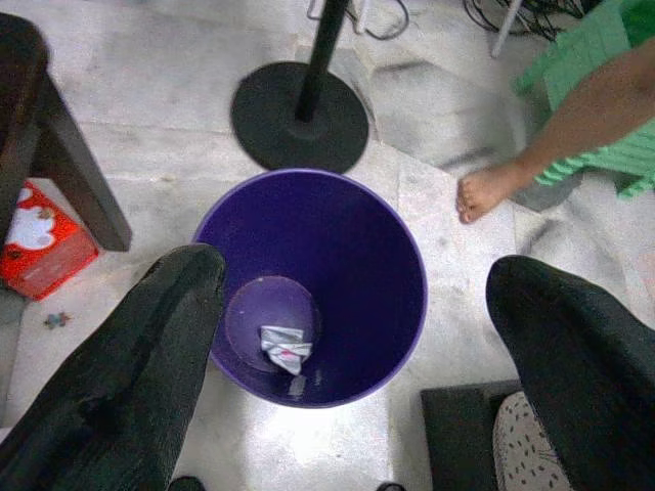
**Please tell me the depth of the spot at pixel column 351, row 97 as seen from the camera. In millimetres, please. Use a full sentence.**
The depth of the spot at pixel column 351, row 97 is 902 millimetres.

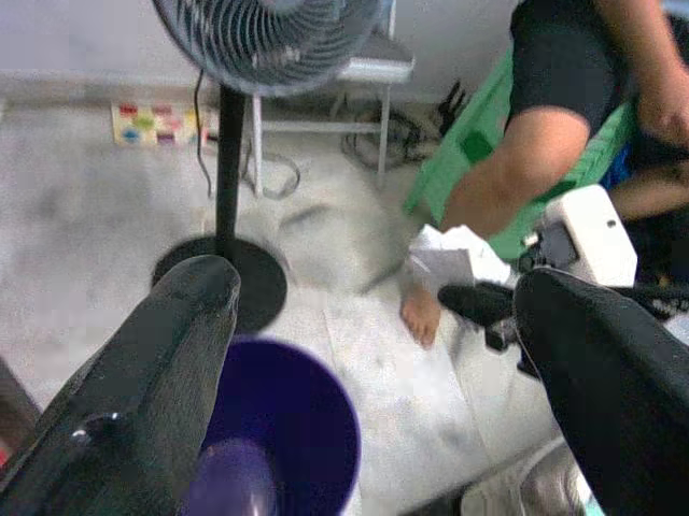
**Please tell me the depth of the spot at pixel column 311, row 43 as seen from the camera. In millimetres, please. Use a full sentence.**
The depth of the spot at pixel column 311, row 43 is 515 millimetres.

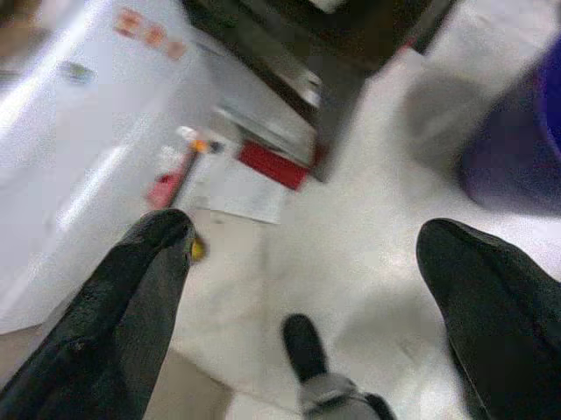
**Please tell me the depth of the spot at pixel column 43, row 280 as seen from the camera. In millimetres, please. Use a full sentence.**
The depth of the spot at pixel column 43, row 280 is 397 millimetres.

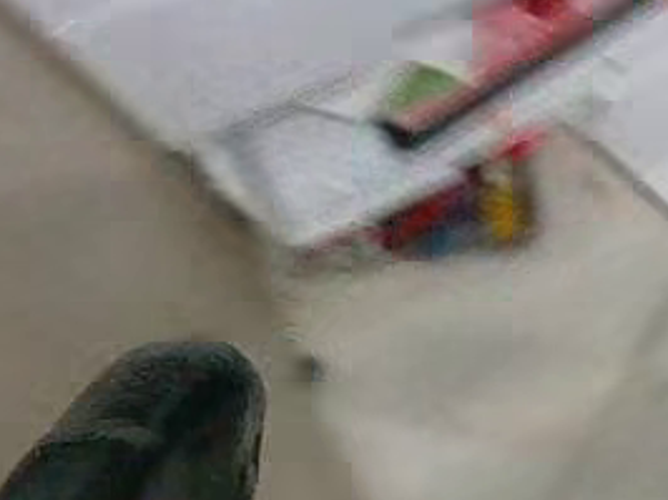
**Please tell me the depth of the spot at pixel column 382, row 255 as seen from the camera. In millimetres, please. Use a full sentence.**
The depth of the spot at pixel column 382, row 255 is 762 millimetres.

